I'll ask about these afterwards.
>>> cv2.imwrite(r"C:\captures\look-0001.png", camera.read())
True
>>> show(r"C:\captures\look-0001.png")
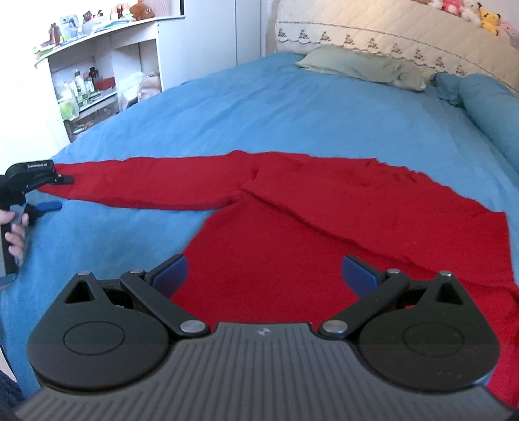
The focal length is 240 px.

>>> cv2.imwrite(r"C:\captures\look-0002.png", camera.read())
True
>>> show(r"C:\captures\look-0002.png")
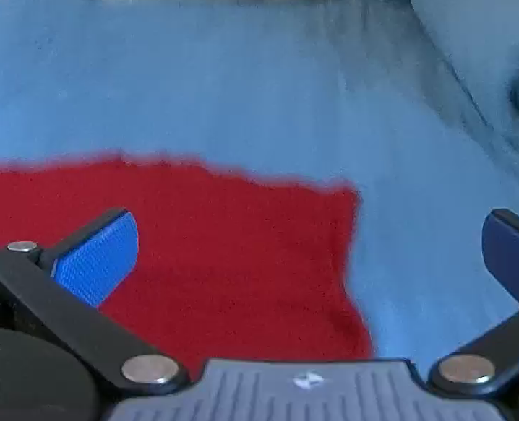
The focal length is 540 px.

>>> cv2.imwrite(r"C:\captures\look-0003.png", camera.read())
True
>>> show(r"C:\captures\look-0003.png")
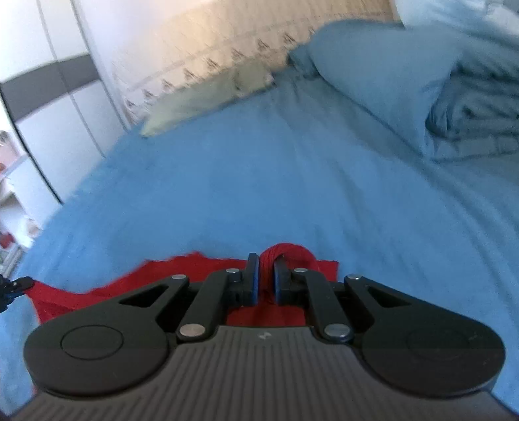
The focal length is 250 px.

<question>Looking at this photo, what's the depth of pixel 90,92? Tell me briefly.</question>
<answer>Depth: 1215 millimetres.</answer>
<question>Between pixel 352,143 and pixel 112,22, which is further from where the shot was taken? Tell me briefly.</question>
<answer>Pixel 112,22 sits farther back.</answer>
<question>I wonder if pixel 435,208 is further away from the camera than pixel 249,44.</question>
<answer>No</answer>
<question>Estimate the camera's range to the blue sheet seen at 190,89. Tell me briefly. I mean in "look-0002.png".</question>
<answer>That's 823 millimetres.</answer>
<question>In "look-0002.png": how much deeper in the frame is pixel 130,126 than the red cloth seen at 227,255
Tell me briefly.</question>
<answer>228 millimetres behind.</answer>
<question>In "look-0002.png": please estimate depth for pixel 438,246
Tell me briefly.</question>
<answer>It's about 506 millimetres away.</answer>
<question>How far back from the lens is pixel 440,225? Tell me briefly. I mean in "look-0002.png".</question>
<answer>That's 535 millimetres.</answer>
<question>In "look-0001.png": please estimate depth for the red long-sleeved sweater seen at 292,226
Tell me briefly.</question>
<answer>Roughly 307 millimetres.</answer>
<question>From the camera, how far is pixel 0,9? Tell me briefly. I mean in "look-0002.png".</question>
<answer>The depth is 1192 millimetres.</answer>
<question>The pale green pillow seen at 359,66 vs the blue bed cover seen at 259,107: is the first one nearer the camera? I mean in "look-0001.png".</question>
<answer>No</answer>
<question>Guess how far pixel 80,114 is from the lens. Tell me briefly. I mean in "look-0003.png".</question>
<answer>The camera is 1119 millimetres from pixel 80,114.</answer>
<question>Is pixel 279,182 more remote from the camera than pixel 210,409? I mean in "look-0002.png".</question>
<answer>Yes</answer>
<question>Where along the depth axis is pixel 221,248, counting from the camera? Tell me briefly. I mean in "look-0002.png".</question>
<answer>It's roughly 501 millimetres from the lens.</answer>
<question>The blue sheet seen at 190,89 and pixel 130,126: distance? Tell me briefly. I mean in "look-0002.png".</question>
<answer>That's roughly 144 millimetres.</answer>
